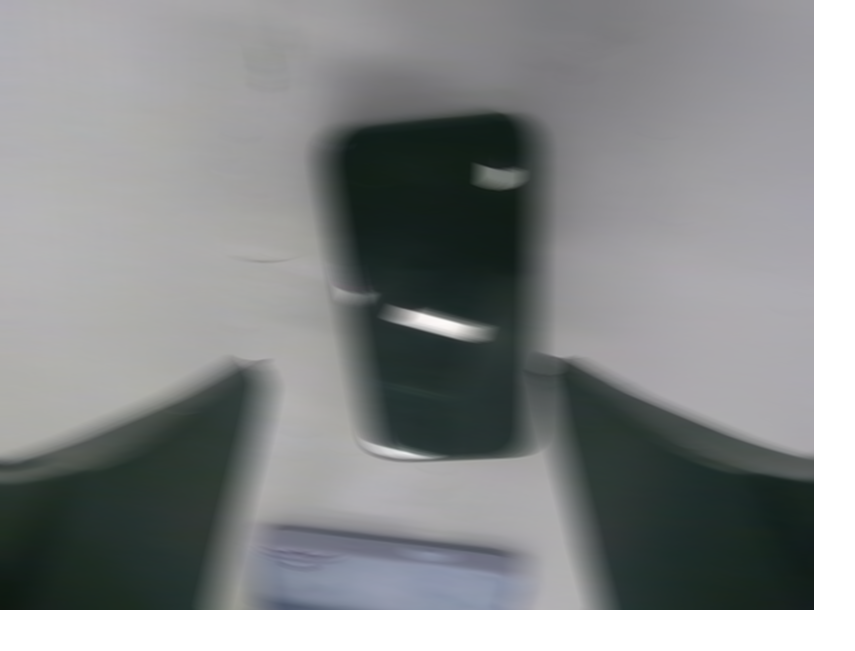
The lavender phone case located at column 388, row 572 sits 11 inches from the camera.
